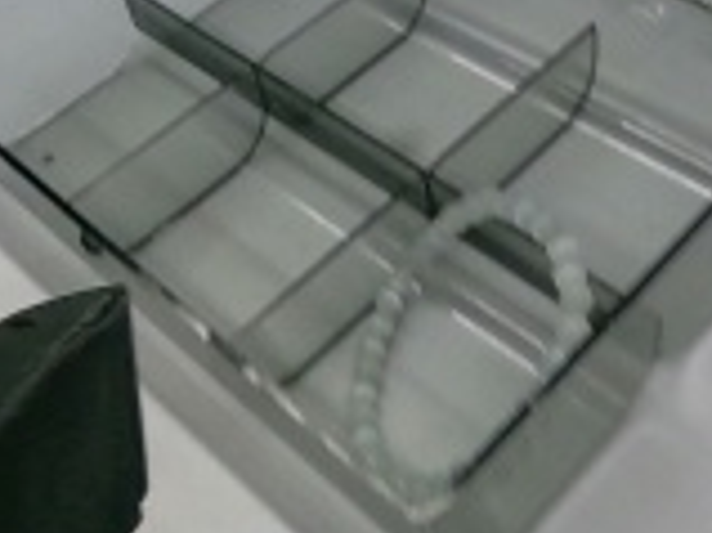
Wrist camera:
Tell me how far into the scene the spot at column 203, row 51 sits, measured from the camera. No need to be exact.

about 26 centimeters

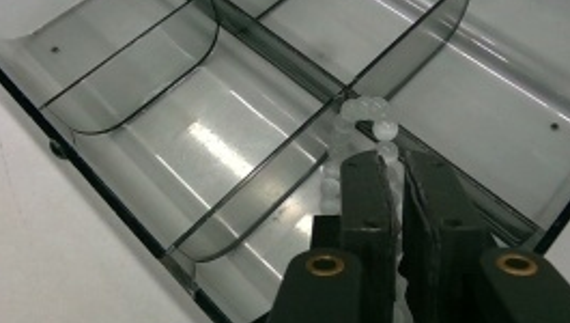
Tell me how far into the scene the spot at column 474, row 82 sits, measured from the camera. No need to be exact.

about 15 centimeters

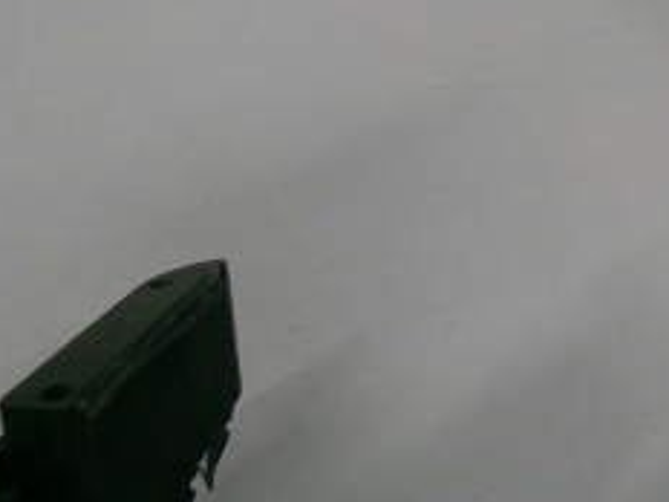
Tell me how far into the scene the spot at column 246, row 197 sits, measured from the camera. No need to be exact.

about 15 centimeters

